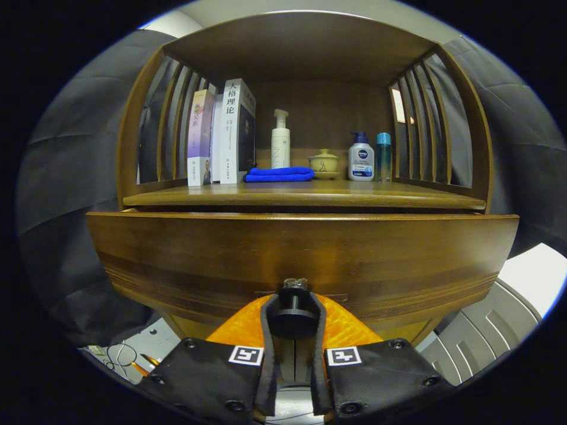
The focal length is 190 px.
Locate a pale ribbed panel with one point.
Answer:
(477,343)

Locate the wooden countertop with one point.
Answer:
[400, 197]

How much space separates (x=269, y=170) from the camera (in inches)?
14.97

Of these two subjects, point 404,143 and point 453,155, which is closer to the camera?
point 453,155

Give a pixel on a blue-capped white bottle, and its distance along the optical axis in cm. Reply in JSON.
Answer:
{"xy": [361, 158], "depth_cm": 41.4}

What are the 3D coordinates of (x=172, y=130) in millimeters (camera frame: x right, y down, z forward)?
(-242, -204, 332)

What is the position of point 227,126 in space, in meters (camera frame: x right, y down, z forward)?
(-0.113, -0.196, 0.337)

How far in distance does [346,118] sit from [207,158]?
40.5cm

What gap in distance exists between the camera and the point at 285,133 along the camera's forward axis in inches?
16.37

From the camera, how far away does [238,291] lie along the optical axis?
0.501 ft

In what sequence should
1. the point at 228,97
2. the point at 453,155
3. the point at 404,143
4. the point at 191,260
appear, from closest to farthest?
the point at 191,260
the point at 453,155
the point at 228,97
the point at 404,143

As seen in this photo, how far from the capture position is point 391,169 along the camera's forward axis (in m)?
0.492

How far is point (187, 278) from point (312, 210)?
14.2 centimetres

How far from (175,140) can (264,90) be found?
13.36 inches

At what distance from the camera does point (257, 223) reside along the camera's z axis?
0.136 metres

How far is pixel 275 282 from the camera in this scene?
14.6 cm

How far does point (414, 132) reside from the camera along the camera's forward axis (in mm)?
360

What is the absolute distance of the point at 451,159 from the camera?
0.792 feet

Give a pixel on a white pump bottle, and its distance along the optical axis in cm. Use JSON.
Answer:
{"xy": [280, 141], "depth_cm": 41.6}

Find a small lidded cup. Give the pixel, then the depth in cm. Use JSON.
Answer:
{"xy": [323, 164], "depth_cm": 42.6}

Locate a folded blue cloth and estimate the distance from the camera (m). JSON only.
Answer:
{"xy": [279, 172], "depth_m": 0.378}
